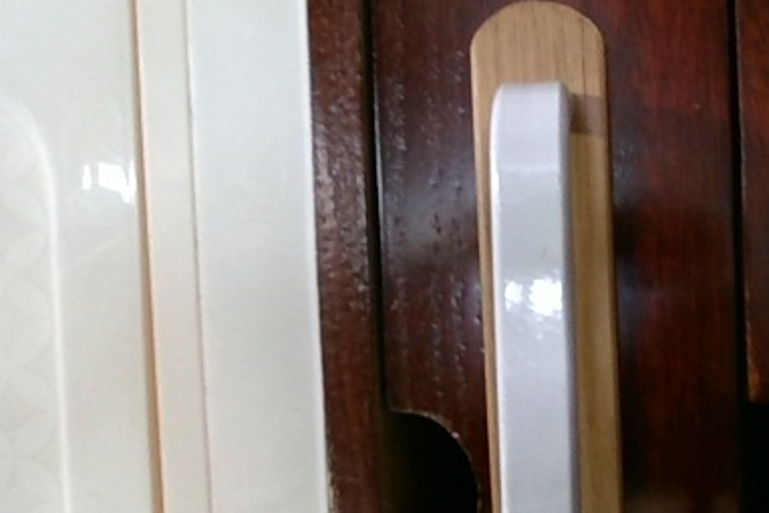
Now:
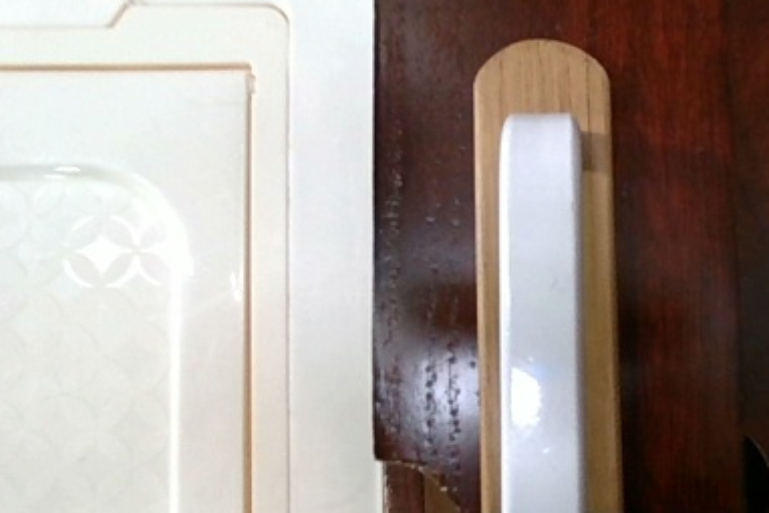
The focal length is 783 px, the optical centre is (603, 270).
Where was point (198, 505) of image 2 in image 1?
[98, 509]
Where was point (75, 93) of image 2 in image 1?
out of view
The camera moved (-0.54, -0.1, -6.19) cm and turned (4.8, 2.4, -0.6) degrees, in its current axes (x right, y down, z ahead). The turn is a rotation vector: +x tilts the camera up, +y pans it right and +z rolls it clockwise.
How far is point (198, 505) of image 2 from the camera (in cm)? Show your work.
Match in image 1: (98, 509)
Lens distortion: small
With the camera's turn undone = (98, 509) rotated by (-4.8, -2.4, 0.6) degrees = (31, 585)
Parallax in x = 31 - 198 = -167 px
Pixels from centre = 31 - 603 = -572 px
Depth = (focal length * move right - pixels from centre * move ahead) / parallax = (783 * (-0.54) - (-572) * (-6.19)) / (-167) = (-422.82 - 3540.68) / (-167) = -3963.5 / (-167) = 23.7 cm
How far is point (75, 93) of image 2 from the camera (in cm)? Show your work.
Match in image 1: out of view, so can't triangulate
Depth ~ 23.9 cm
